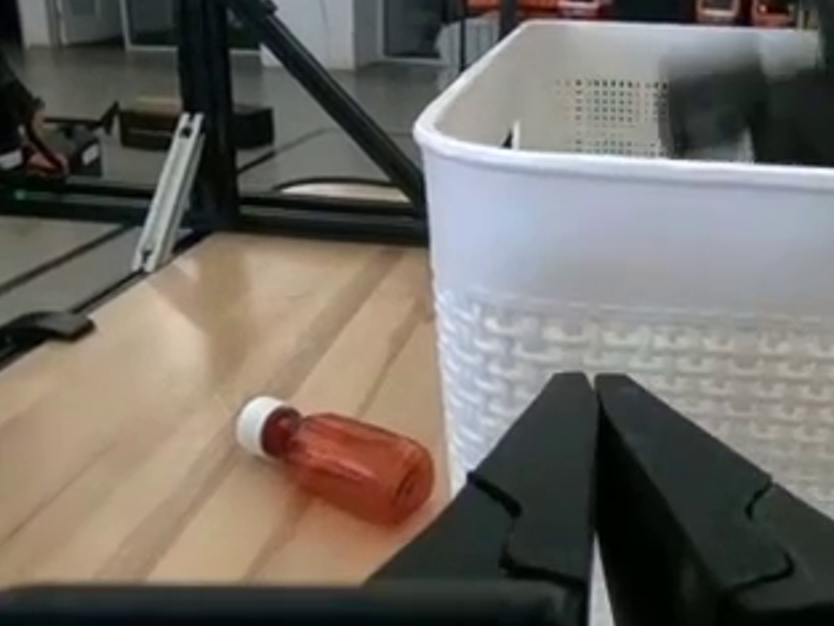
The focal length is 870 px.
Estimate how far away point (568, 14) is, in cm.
245.6
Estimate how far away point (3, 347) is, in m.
0.555
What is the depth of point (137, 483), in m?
0.420
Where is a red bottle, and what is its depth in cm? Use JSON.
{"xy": [358, 467], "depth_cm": 39.8}
